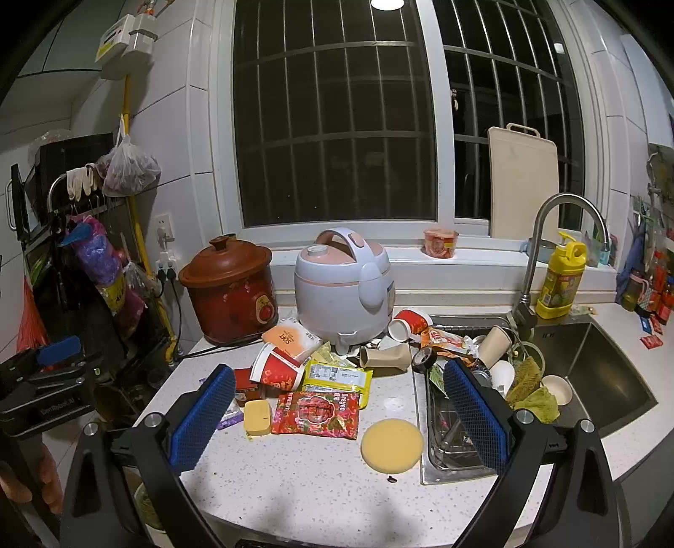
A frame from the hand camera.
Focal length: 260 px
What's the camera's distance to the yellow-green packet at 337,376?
42.7 centimetres.
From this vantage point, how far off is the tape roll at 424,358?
45.0 centimetres.
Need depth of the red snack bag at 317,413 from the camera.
36.8 centimetres.
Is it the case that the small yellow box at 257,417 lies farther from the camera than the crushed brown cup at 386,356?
No.
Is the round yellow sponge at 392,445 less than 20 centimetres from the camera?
No.
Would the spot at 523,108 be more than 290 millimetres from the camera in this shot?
Yes.
